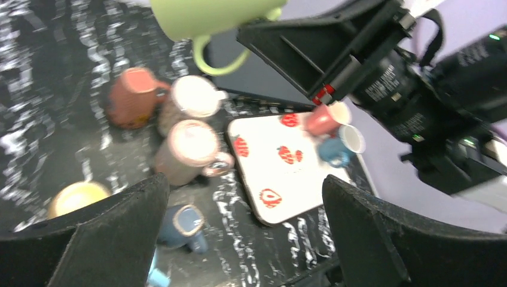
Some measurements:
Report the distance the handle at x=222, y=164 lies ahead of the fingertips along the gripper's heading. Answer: The handle at x=222, y=164 is 7.5 in ahead.
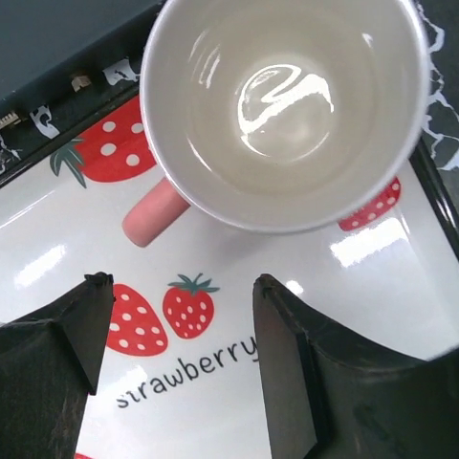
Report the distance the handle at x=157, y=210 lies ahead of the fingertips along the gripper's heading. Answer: The handle at x=157, y=210 is 0.8 in ahead.
